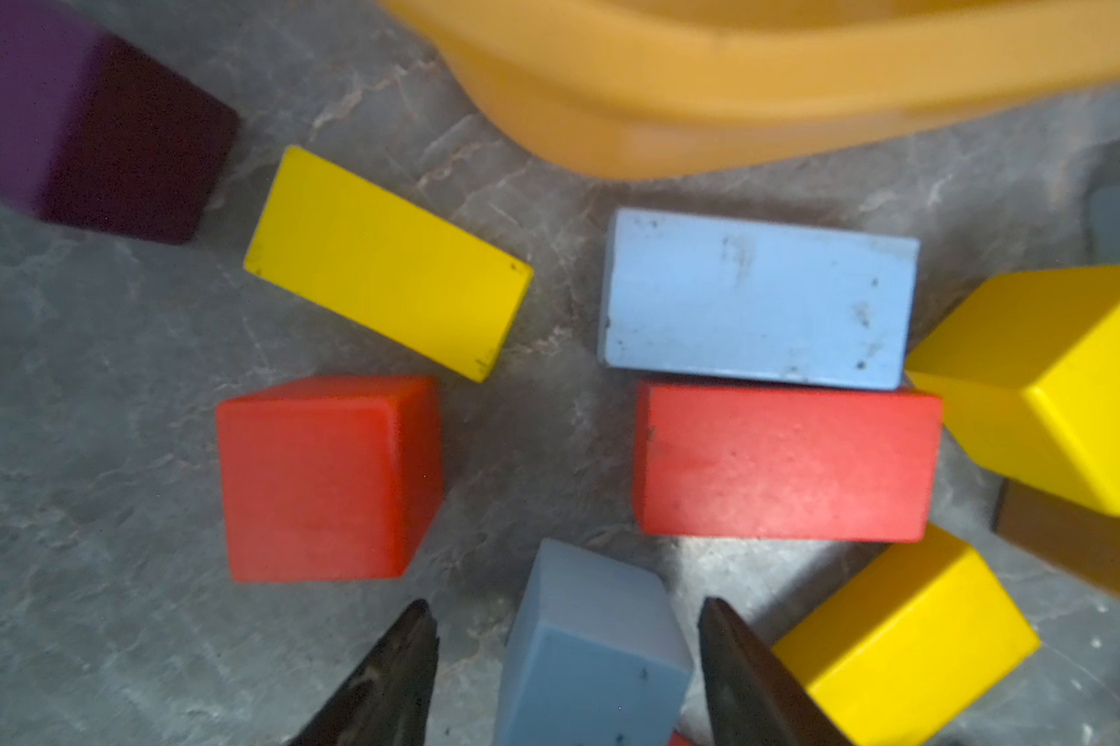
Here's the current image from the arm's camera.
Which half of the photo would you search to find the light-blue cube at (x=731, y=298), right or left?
right

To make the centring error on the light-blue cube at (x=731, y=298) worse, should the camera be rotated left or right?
left

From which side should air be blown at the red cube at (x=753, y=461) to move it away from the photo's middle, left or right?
left

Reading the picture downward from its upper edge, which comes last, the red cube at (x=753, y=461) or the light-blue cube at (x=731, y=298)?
the red cube

